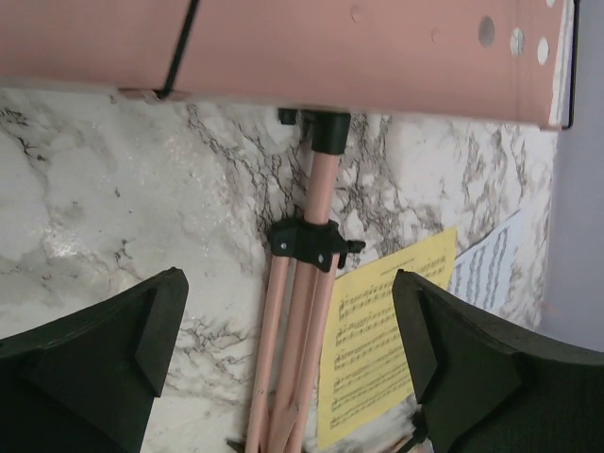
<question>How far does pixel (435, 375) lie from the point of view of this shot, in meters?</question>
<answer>0.102 m</answer>
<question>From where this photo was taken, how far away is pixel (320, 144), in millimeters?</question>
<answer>257 mm</answer>
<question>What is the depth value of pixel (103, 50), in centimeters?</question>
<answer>10.0 cm</answer>
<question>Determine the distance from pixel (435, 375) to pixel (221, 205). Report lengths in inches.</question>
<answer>7.7 in</answer>
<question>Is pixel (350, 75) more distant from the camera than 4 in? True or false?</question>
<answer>True</answer>
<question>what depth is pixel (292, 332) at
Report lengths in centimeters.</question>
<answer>31.9 cm</answer>
